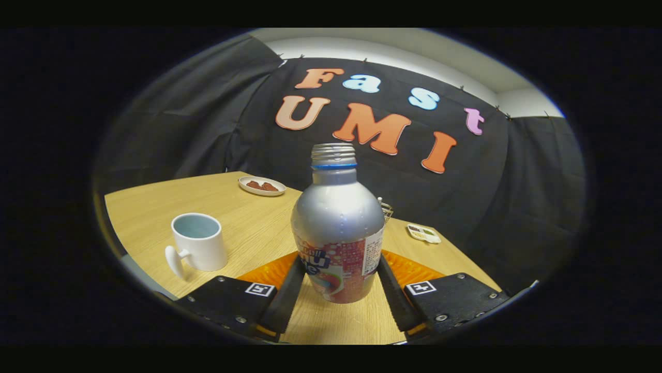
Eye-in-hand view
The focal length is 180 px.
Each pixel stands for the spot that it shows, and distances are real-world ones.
The distance of the spot at (290, 272) from the spot at (343, 91) is about 106.4 cm.
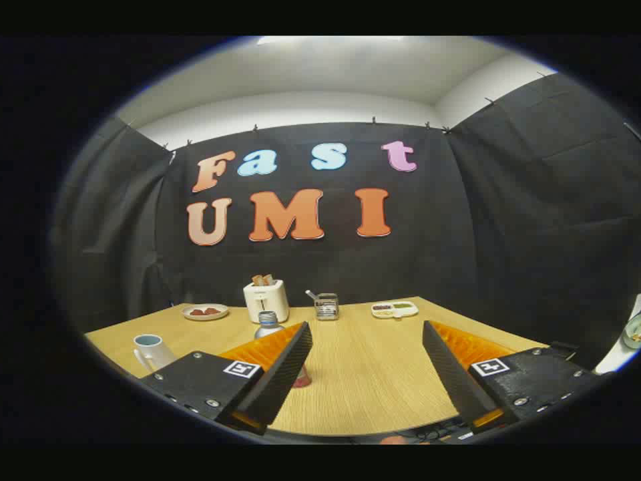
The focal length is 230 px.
The distance of the spot at (441, 365) from the spot at (399, 119) is about 158.8 cm.
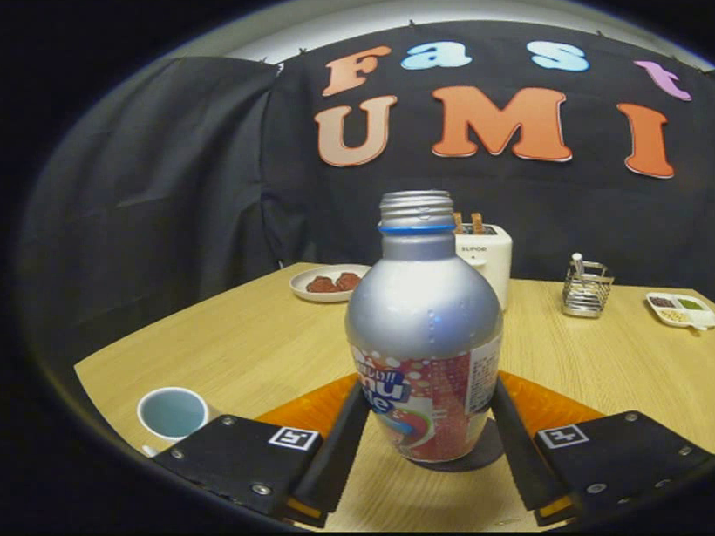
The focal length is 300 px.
The distance of the spot at (223, 327) from the spot at (261, 140) is about 97.9 cm.
